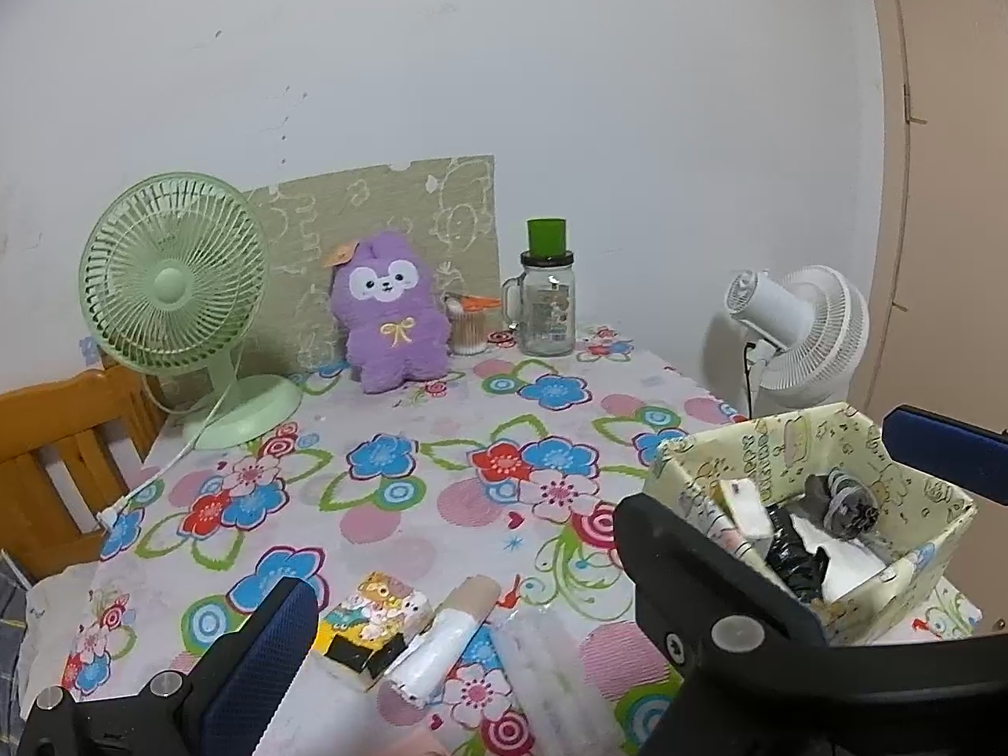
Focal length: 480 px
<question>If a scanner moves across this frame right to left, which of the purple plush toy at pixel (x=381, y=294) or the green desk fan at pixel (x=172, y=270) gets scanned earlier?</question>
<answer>The purple plush toy.</answer>
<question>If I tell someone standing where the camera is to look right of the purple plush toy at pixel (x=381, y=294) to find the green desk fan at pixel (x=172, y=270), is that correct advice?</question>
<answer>No.</answer>
